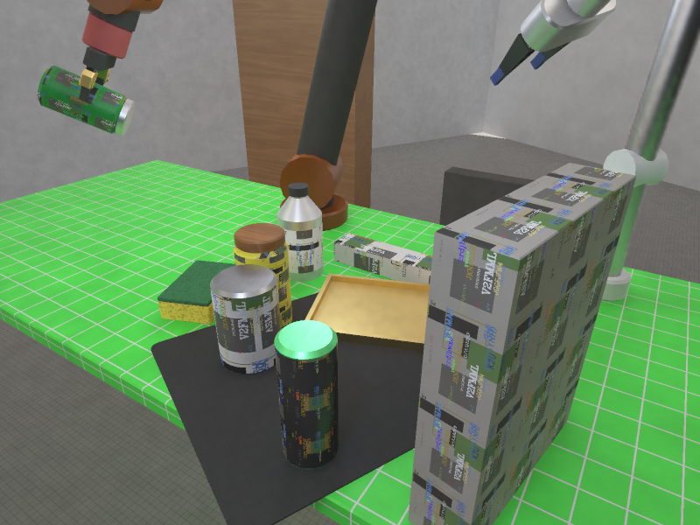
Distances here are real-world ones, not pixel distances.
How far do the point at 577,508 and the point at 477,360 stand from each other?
22.7 cm

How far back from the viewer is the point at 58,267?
0.802 m

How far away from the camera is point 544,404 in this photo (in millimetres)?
403

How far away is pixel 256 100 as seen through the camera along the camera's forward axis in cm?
218.0

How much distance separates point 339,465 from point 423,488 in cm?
10.3

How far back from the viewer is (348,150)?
6.628 feet

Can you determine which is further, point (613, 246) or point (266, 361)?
point (266, 361)

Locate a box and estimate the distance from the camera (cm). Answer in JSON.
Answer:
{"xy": [383, 259], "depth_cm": 76.5}

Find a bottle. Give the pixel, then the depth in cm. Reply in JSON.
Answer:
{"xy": [302, 234], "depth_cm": 72.6}

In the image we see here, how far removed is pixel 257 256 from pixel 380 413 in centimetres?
22.6

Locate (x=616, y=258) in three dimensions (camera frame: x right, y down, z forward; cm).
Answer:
(38.0, -0.6, 69.5)

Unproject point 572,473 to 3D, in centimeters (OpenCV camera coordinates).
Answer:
(20.5, 19.5, 44.9)

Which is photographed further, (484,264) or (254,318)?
(254,318)

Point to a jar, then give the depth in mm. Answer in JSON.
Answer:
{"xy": [94, 111], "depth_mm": 915}

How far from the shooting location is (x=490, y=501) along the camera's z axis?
373 mm

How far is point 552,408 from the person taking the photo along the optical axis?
430 mm

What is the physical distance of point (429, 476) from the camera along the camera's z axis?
1.203 feet

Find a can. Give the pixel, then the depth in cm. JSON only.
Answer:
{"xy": [308, 393], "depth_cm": 40.3}

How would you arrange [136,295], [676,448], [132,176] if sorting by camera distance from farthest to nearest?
[132,176] > [136,295] > [676,448]

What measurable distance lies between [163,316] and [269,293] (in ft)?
0.718

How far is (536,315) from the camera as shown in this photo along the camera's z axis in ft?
1.005
